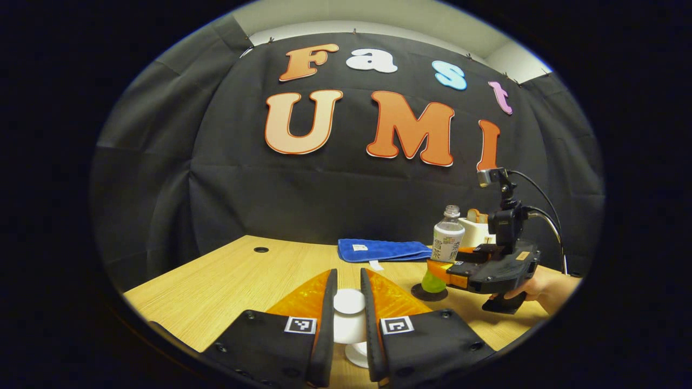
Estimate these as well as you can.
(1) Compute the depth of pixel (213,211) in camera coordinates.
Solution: Its depth is about 57.2 centimeters.
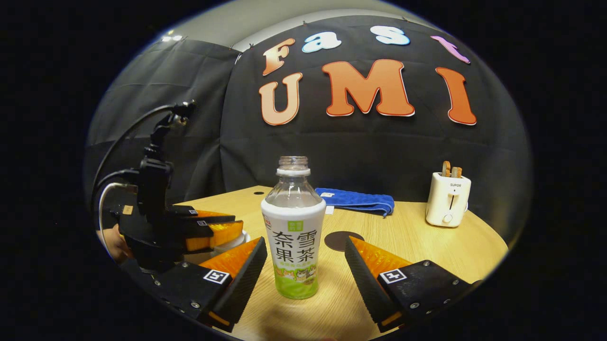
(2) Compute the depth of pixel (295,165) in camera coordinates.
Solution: Its depth is about 11.3 centimeters.
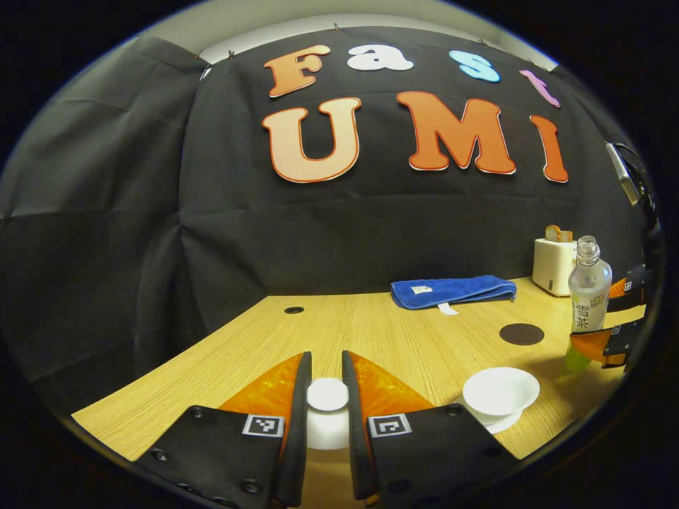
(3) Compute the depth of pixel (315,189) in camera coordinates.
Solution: Its depth is about 63.5 centimeters.
